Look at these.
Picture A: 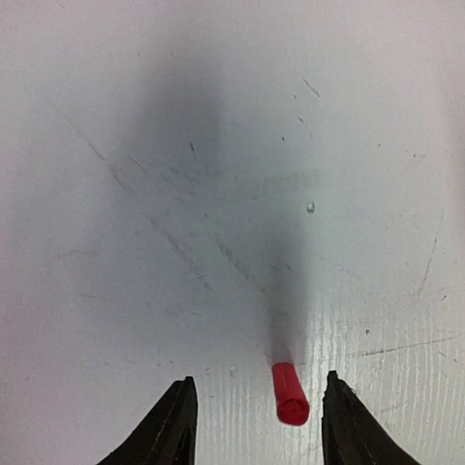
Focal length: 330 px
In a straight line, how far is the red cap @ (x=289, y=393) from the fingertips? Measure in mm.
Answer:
26 mm
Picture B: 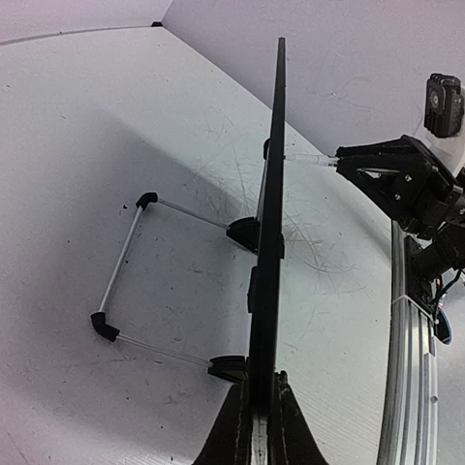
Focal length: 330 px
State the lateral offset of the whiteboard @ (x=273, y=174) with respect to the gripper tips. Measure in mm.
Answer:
3 mm to the right
